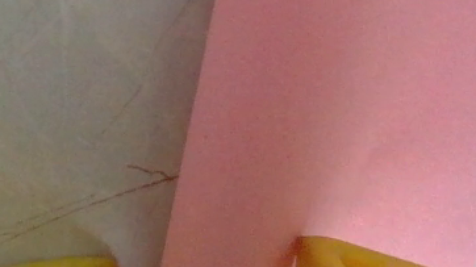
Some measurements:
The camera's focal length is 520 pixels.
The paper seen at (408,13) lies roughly 5.7 centimetres from the fingertips.
